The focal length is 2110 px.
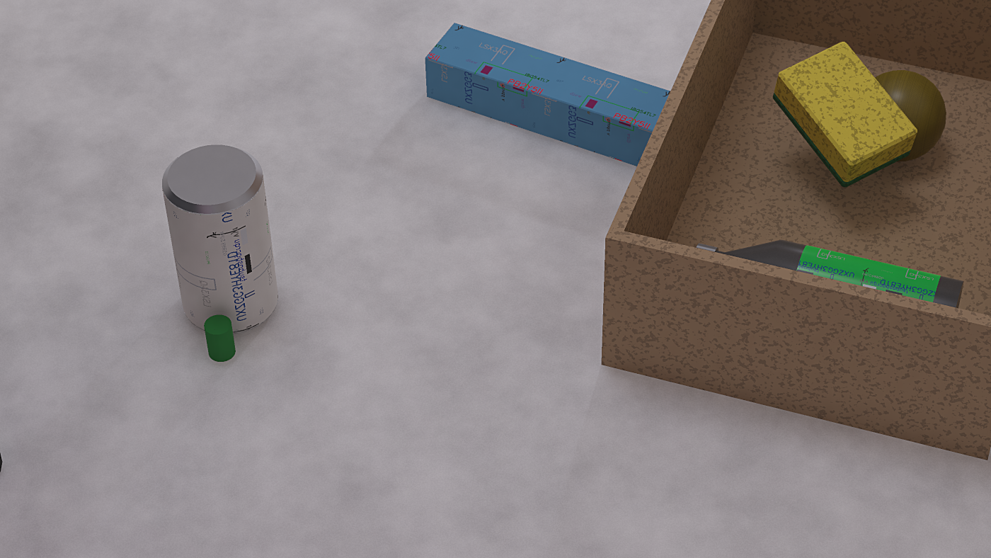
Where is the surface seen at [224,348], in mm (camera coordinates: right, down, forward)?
(-182, 47, 1418)

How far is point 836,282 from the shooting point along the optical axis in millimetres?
1304

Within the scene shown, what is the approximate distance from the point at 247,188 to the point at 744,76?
445 millimetres

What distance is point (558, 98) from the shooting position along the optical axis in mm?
1551

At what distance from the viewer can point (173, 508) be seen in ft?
4.395

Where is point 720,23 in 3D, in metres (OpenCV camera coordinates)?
(0.160, -0.182, 1.505)

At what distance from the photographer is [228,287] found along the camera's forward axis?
1.407 meters

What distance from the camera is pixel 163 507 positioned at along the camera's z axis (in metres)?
1.341

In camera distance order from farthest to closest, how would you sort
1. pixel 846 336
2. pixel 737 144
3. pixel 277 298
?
pixel 737 144 → pixel 277 298 → pixel 846 336

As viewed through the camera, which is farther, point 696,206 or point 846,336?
point 696,206

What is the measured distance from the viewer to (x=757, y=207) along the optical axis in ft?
4.989

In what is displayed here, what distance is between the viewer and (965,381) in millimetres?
1315

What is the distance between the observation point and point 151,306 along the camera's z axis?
1464 mm

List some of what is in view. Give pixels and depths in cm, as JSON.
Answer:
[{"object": "box", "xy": [543, 93], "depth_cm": 155.6}, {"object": "cap", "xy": [219, 338], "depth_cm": 141.0}]

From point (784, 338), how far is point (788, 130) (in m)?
0.280

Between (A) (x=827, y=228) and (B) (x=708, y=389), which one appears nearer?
(B) (x=708, y=389)

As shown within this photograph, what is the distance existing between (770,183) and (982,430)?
11.02 inches

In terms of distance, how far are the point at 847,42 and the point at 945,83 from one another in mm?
81
